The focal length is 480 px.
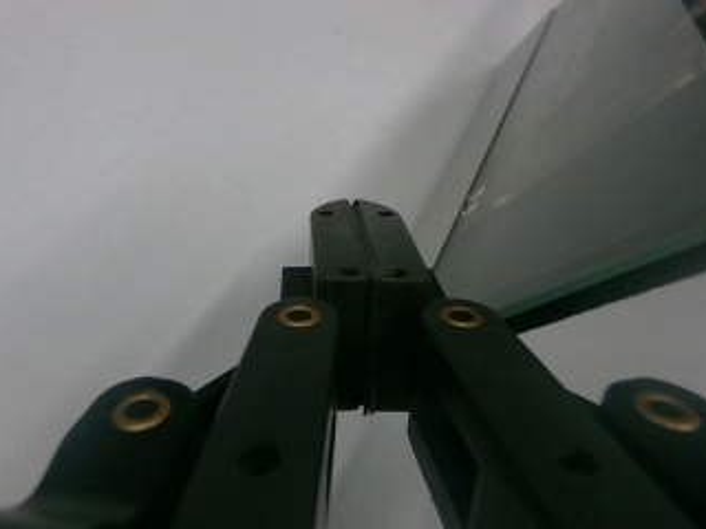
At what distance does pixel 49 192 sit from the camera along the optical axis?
0.428 feet

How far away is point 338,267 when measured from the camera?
0.283ft

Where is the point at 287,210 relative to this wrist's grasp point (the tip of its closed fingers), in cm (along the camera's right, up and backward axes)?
(-1.7, 1.2, -3.8)

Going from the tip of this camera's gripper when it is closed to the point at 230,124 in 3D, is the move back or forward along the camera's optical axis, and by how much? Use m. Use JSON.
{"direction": "forward", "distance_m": 0.051}

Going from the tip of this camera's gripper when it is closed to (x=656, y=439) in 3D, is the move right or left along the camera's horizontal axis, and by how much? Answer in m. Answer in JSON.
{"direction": "right", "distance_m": 0.037}

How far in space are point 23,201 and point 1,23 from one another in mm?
82

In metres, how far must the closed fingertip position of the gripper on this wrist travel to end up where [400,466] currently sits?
0.06

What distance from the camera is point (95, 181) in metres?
0.14

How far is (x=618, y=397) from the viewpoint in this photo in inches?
2.52

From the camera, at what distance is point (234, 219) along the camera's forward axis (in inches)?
5.52

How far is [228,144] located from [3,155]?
66 mm

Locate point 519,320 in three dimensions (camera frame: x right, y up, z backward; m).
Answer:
(0.029, -0.010, -0.087)

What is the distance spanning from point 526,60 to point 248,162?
0.14 m

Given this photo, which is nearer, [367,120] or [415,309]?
[415,309]

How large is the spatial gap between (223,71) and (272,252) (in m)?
0.08

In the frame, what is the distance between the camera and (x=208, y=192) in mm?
142

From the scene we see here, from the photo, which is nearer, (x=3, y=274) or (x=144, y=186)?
(x=3, y=274)

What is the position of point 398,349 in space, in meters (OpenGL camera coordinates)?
(0.008, -0.015, -0.084)

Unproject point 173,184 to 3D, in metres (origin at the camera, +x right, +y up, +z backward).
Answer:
(-0.055, 0.024, -0.141)

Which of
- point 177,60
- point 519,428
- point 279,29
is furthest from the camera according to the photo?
point 279,29

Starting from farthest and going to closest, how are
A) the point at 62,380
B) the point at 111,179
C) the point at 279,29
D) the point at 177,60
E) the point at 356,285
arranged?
1. the point at 279,29
2. the point at 177,60
3. the point at 111,179
4. the point at 62,380
5. the point at 356,285

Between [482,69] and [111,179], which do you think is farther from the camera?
[482,69]

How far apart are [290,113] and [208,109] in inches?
1.11

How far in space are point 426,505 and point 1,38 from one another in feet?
0.65

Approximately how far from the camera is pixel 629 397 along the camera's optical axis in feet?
0.21

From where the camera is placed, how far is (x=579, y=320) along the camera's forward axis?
5.94 inches

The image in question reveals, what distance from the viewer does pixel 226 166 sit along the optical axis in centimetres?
14.9
